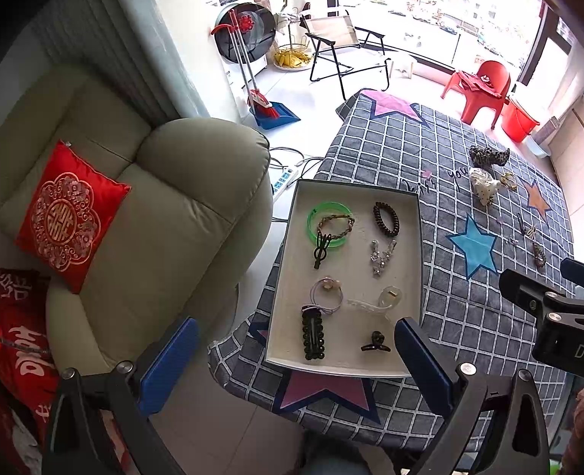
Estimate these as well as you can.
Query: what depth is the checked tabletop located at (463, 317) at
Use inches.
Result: Its depth is about 11.6 in.
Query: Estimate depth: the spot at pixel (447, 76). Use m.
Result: The depth is 1.303 m.
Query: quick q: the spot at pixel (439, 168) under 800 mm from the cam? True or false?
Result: True.
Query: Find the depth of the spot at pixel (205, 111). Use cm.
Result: 79.8 cm.
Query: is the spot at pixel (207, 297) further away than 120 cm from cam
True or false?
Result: False.
